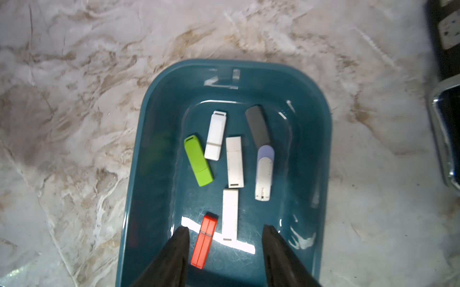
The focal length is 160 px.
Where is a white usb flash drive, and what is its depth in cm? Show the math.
Pixel: (219, 116)
Endpoints: (211, 159), (219, 111)
Size in the image = √((219 - 211)² + (159 - 111)²) = 49 px
Physical size ≈ 5.6 cm
Depth = focal length × physical size / size in the image = 160 × 5.6 / 49 = 18.3 cm
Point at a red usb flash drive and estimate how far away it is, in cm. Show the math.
Pixel: (209, 221)
Endpoints: (196, 266), (211, 217)
Size in the image = √((211 - 196)² + (266 - 217)²) = 51 px
Physical size ≈ 5.7 cm
Depth = focal length × physical size / size in the image = 160 × 5.7 / 51 = 17.9 cm
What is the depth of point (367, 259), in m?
0.174
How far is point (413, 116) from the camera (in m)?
0.176
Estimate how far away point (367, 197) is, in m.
0.178
